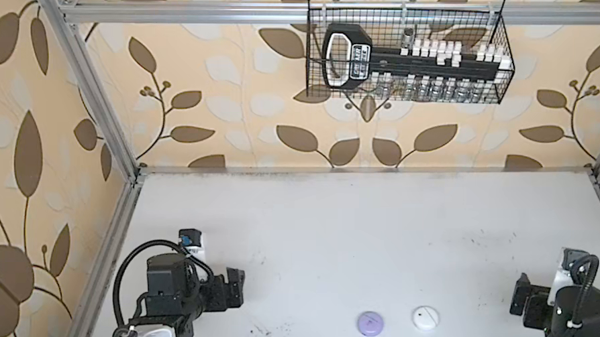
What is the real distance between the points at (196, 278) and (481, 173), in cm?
74.7
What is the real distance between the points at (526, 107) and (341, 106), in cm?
41.8
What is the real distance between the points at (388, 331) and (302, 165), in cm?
50.5
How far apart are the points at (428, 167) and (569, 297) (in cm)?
64.4
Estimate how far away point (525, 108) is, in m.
1.121
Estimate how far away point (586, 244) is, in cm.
108.4
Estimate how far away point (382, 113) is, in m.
1.132
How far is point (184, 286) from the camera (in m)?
0.749
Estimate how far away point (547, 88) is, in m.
1.090
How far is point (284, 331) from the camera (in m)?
0.955
